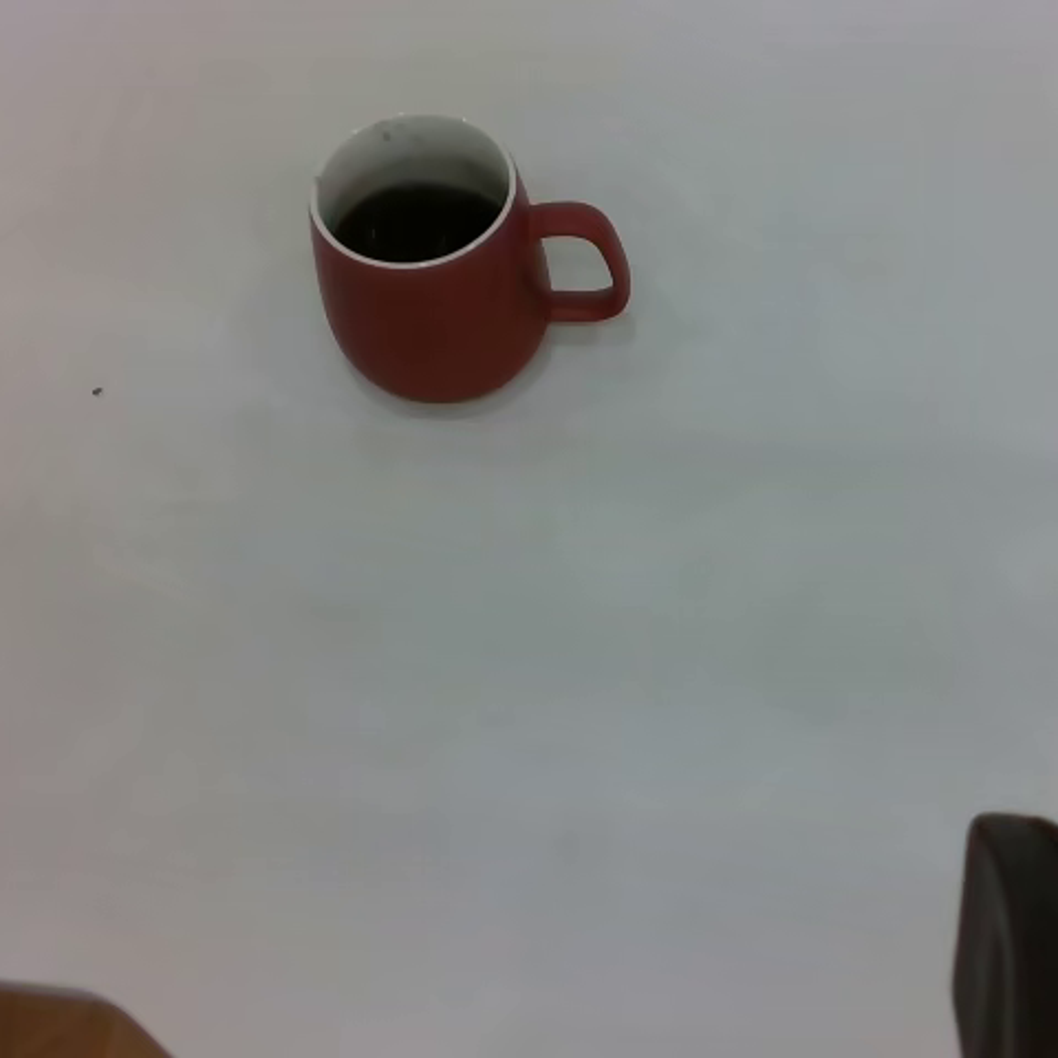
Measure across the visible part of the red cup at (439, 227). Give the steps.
Actual span ≈ 11.1 cm
Endpoints: (375, 123), (525, 365)
Span in the image = √((525 − 375)² + (365 − 123)²) = 285 px
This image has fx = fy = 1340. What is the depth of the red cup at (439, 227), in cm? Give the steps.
Distance from the camera = focal length × actual span / span in the image = 1340 × 11.1 / 285 = 52.2 cm
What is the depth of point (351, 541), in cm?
53.5
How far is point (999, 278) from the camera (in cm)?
60.0
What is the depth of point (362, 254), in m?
0.54
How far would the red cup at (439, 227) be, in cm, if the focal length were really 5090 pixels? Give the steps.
Distance from the camera = focal length × actual span / span in the image = 5090 × 11.1 / 285 = 198.2 cm
